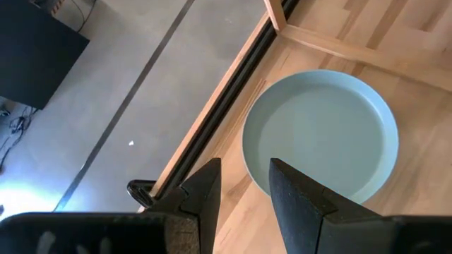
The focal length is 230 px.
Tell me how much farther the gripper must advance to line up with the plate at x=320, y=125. 19 cm
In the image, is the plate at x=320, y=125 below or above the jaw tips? above
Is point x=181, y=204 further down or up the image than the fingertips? down
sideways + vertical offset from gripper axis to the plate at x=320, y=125 right by 11 cm; down by 5 cm
